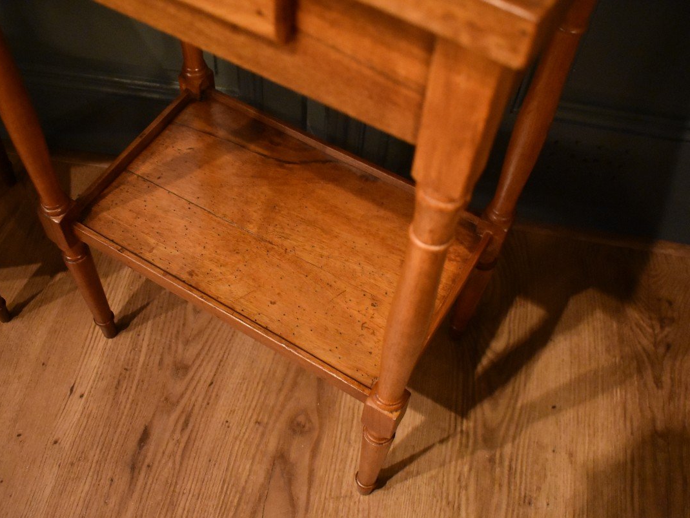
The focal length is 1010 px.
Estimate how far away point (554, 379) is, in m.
1.393
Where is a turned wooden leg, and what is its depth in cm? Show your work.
Position in the image: (430, 227)
Edges: (365, 491), (474, 57)
Size in pixels = sqrt((474 - 365)**2 + (491 - 57)**2) = 447 px
Real size ~ 36.3 cm
Distance = focal length * real size / size in pixels = 1010 * 36.3 / 447 = 82.0 cm
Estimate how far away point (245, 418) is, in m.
1.345
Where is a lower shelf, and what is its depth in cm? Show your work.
Position in the image: (270, 232)
Edges: (121, 167), (446, 310)
Size in pixels = sqrt((446 - 121)**2 + (310 - 167)**2) = 355 px
Real size ~ 42.0 cm
Distance = focal length * real size / size in pixels = 1010 * 42.0 / 355 = 119.5 cm
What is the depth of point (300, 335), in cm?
111.7
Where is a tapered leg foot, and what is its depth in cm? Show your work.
Position in the image: (377, 437)
Edges: (362, 494), (405, 390)
Size in pixels = sqrt((405 - 362)**2 + (494 - 390)**2) = 113 px
Real size ~ 12.6 cm
Distance = focal length * real size / size in pixels = 1010 * 12.6 / 113 = 112.6 cm
